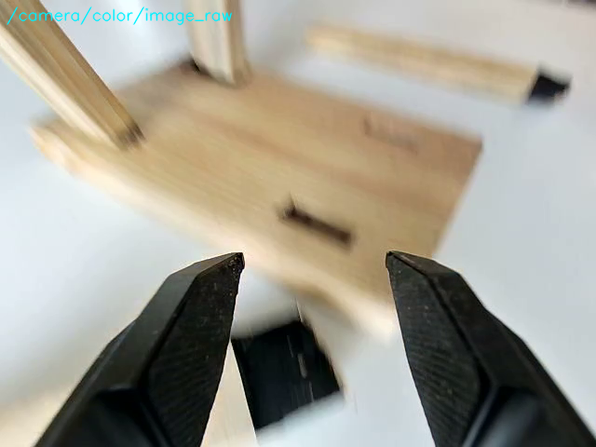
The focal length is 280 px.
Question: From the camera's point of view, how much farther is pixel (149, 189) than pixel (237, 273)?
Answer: 5.6 cm more distance.

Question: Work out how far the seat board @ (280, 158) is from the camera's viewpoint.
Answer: The seat board @ (280, 158) sits about 16.8 cm away.

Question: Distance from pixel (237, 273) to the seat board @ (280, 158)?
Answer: ~9.3 cm

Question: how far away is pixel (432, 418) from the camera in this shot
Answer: 6.8 cm.

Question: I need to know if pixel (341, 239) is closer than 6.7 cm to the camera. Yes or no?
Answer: no

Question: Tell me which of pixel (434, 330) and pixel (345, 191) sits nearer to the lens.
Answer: Pixel (434, 330).

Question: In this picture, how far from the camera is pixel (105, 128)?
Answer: About 16.2 cm from the camera.

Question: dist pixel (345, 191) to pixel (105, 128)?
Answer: The distance is about 14.2 cm.

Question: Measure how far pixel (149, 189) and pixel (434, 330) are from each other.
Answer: Around 15.2 cm, point to point.

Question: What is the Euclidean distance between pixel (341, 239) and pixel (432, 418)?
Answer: roughly 8.0 cm

